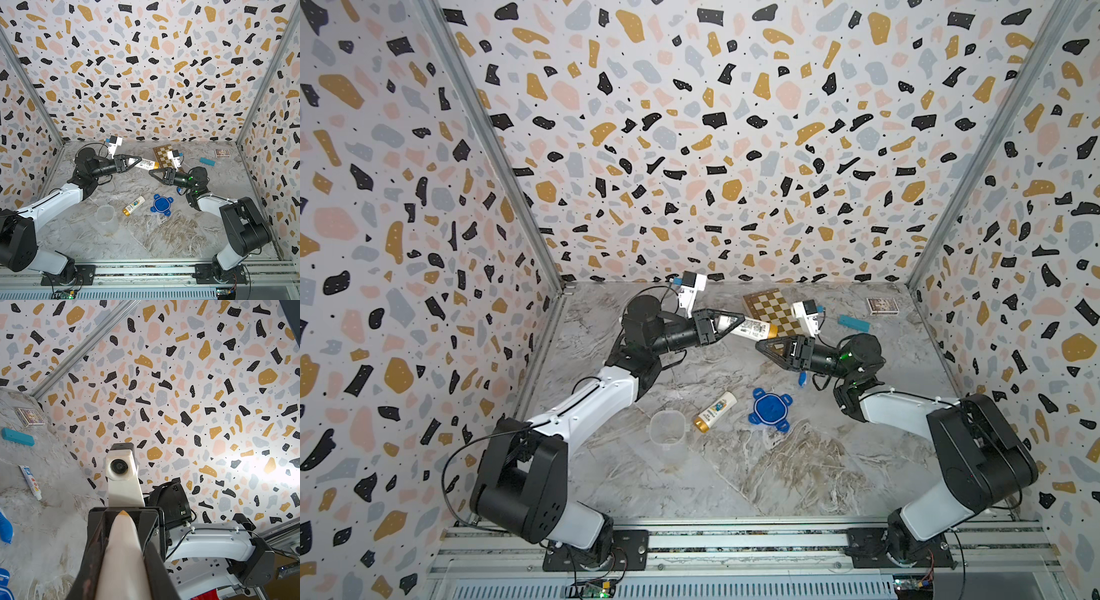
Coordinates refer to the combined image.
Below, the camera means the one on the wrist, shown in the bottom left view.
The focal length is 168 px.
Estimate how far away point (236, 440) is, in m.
0.66
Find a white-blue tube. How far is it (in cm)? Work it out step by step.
Location: (31, 479)
Edge pixels: (23, 465), (40, 499)
Apparent size = √((40 - 23)² + (499 - 465)²) = 38 px
True size ≈ 10.2 cm
Depth = focal length × true size / apparent size = 168 × 10.2 / 38 = 45.1 cm
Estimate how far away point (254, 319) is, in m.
0.58
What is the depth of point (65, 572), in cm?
41.6
